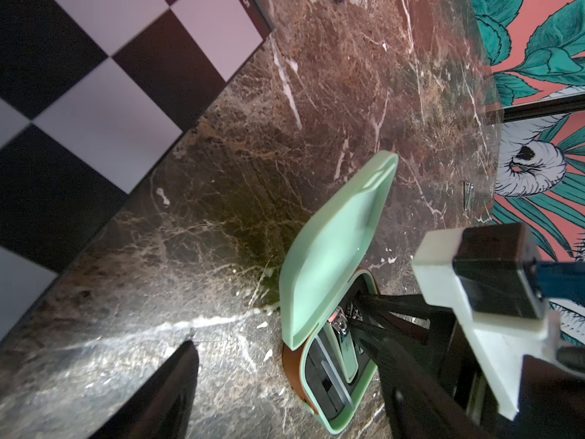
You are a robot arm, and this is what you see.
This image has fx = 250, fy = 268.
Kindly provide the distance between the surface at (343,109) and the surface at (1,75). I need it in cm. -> 20.4 centimetres
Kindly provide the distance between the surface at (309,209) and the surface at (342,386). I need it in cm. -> 14.5 centimetres
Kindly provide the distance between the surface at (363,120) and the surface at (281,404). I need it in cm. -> 24.0 centimetres
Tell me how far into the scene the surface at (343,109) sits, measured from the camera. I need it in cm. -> 21.7 centimetres
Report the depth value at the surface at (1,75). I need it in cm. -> 6.6 centimetres
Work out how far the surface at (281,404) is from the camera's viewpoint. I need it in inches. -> 7.5 inches
